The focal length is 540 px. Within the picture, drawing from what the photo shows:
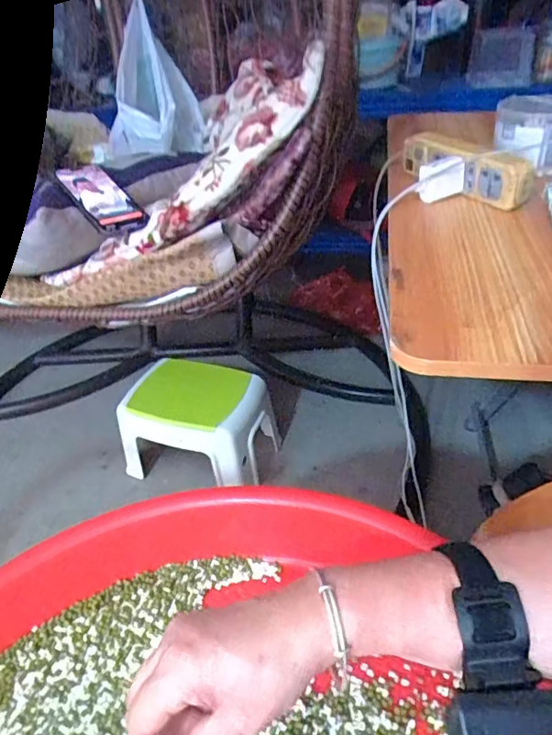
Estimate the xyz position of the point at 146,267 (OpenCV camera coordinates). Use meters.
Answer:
(-0.176, -0.136, 0.733)

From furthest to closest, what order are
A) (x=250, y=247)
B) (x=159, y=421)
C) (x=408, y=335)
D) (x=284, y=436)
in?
1. (x=284, y=436)
2. (x=159, y=421)
3. (x=250, y=247)
4. (x=408, y=335)

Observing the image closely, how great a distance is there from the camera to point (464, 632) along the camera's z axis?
0.302 metres

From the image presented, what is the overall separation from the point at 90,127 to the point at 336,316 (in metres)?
0.883

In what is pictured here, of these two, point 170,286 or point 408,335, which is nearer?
point 408,335

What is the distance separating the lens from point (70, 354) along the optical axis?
1.624 m

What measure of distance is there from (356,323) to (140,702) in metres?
1.478

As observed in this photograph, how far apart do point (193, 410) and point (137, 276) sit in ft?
1.453

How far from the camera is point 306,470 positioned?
1.230 meters

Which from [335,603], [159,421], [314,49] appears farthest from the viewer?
[159,421]

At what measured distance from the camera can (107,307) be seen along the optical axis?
79.2 cm

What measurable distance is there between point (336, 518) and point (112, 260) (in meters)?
0.484

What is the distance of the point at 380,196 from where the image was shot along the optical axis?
0.848 meters

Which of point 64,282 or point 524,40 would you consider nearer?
point 64,282

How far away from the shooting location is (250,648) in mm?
289

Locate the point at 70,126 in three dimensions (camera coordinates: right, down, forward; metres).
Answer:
(-0.547, -0.640, 1.436)

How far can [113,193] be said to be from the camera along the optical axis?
807 millimetres

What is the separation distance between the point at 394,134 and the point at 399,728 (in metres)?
1.133

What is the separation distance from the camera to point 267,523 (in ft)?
1.576

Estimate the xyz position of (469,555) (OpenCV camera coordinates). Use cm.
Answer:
(11.8, 11.5, 33.0)

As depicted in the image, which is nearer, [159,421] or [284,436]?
[159,421]

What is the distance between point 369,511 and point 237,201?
18.33 inches

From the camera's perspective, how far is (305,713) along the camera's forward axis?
372mm
